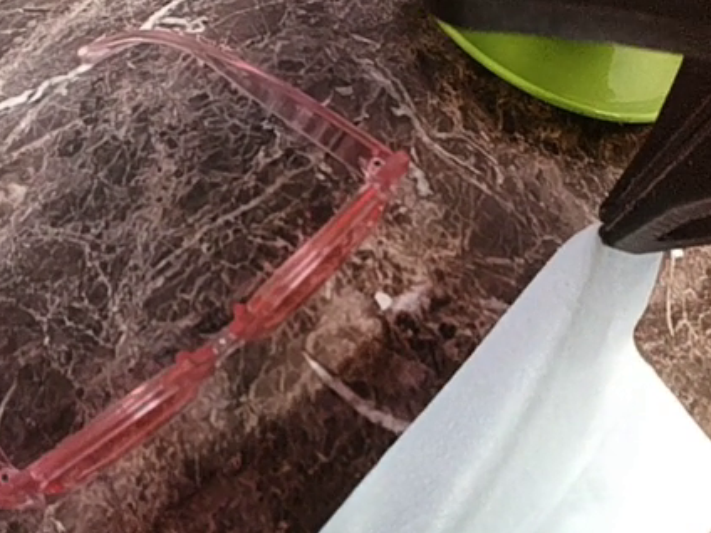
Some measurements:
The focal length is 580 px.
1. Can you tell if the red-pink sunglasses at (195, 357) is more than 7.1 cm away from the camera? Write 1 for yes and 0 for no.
1
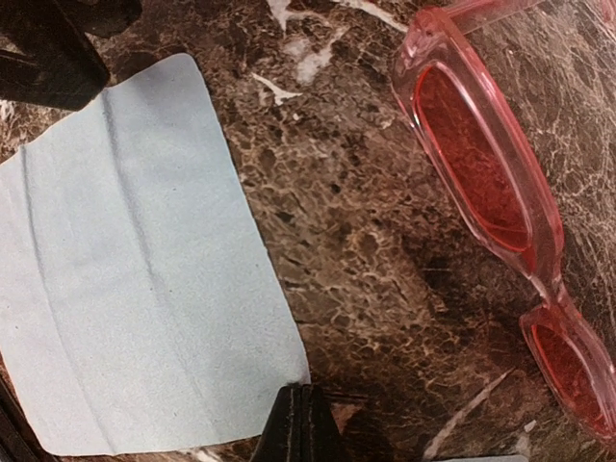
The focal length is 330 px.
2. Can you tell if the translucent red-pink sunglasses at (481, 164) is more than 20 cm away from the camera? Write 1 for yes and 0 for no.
0
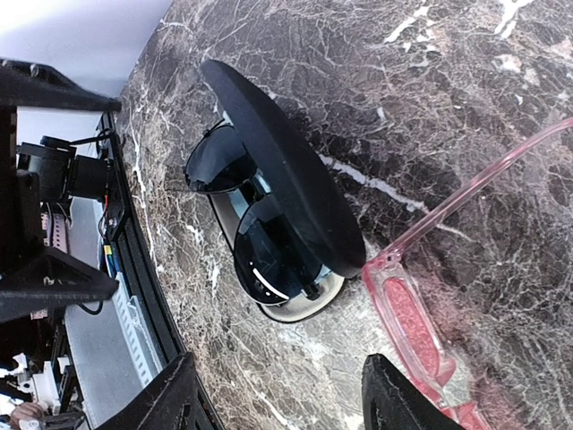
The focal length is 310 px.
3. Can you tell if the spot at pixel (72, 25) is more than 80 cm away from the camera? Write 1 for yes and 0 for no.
0
